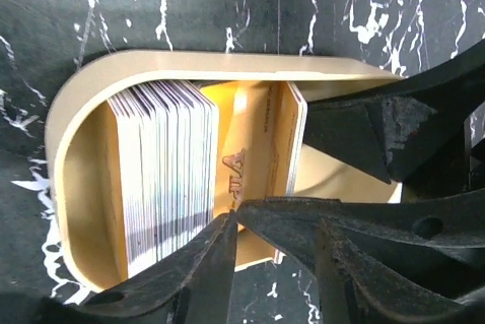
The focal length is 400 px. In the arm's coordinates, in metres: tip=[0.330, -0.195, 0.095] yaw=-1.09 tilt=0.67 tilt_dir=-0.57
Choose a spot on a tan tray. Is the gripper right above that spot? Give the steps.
Tan tray: pixel (321, 76)
Spot straight below the gripper: (262, 209)
Offset right in the image ~ 0.045 m
Offset up in the image ~ 0.039 m
Image right, in the arm's axes = (cos(yaw), sin(yaw)) = (cos(-1.09), sin(-1.09)) = (0.462, -0.887)
Image up, in the arm's axes = (-sin(yaw), cos(yaw)) = (0.887, 0.462)
Move = offset right * image right + offset up * image up = 0.045 * (0.462, -0.887) + 0.039 * (0.887, 0.462) = (0.055, -0.022) m
New position = tip + move = (0.330, -0.195) + (0.055, -0.022) = (0.385, -0.217) m
Distance to move = sqrt(0.055**2 + (-0.022)**2) = 0.059 m
Lined up (within 0.02 m)? 0.059 >= 0.02, so no
